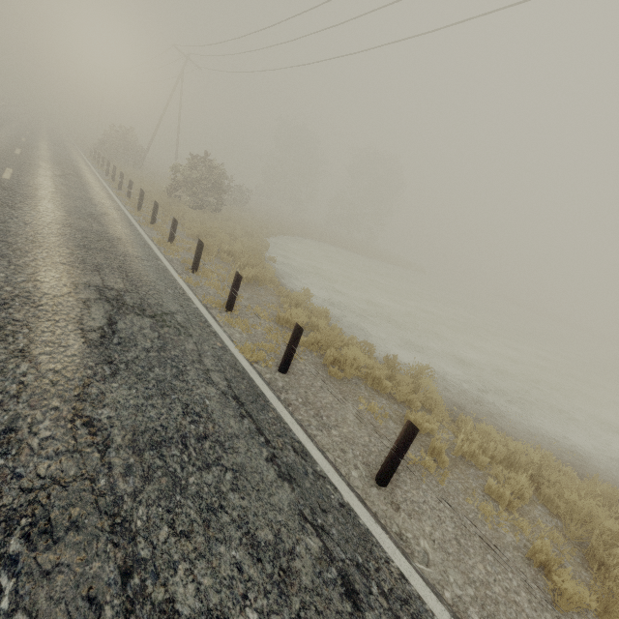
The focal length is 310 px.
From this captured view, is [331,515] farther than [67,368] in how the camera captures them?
No

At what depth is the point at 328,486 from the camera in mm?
3674

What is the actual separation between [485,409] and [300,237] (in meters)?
25.6

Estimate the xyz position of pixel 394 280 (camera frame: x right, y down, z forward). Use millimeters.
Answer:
(7571, -2552, 27688)

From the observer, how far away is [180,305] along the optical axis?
6.65m

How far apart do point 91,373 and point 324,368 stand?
4.25 m

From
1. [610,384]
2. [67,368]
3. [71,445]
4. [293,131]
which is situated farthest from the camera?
[293,131]

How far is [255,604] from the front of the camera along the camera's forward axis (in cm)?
234

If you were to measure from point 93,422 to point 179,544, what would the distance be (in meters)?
1.58

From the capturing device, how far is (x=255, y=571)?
2539 millimetres

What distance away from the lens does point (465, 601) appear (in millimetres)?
3146

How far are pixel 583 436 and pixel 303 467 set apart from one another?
1014 centimetres

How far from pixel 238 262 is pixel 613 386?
24.4 m

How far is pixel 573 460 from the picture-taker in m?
7.43

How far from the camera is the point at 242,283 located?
33.3ft

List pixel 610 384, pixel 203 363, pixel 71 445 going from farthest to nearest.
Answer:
pixel 610 384 > pixel 203 363 > pixel 71 445

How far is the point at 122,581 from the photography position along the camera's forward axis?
7.09ft

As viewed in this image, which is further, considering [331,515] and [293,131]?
[293,131]

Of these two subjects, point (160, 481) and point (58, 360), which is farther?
point (58, 360)

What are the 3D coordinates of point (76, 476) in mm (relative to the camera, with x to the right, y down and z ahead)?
(-2015, 1446, 2682)

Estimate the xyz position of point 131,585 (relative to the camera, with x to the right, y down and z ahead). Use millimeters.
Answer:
(-1244, 1926, 2158)
